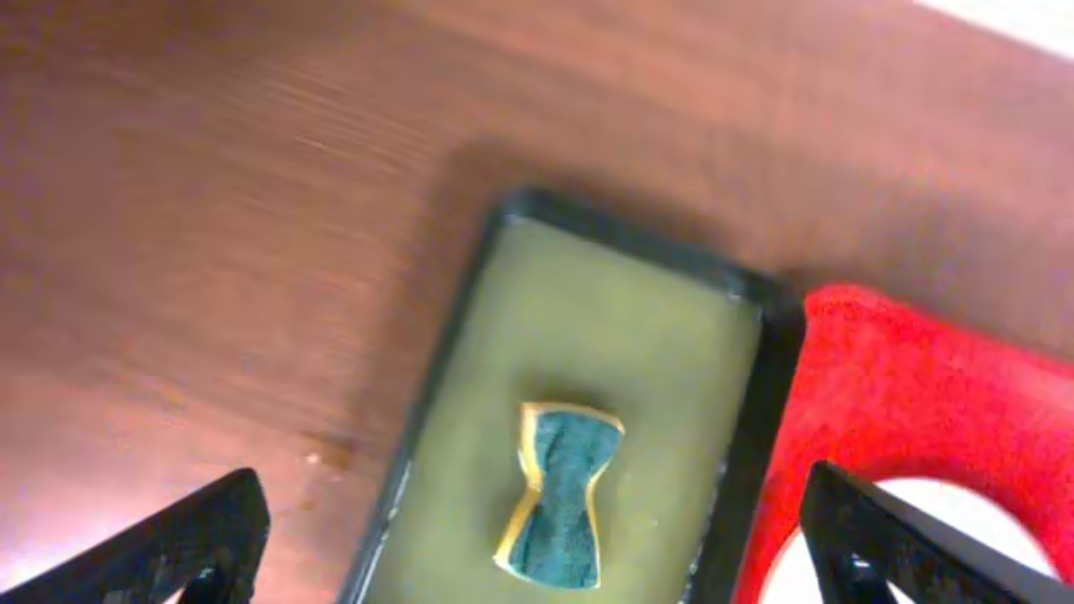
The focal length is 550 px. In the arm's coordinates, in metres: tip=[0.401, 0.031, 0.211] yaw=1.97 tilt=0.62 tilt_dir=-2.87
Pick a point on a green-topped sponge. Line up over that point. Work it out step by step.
Green-topped sponge: pixel (573, 435)
Where the gripper would land: (498, 420)
Error right in the picture ≈ 0.039 m
Error up in the picture ≈ -0.006 m
Picture right, in the arm's axes = (cos(yaw), sin(yaw)) = (cos(1.97), sin(1.97)) = (-0.389, 0.921)
Picture up, in the arm's axes = (-sin(yaw), cos(yaw)) = (-0.921, -0.389)
Move = error right · picture right + error up · picture up = 0.039 · (-0.389, 0.921) + (-0.006) · (-0.921, -0.389) = (-0.010, 0.038) m
Goal = tip + move = (0.401, 0.031) + (-0.010, 0.038) = (0.391, 0.069) m
Length of the move = √((-0.010)² + 0.038²) = 0.039 m
Lined up to begin with (within 0.02 m)? 0.039 ≥ 0.02, so no
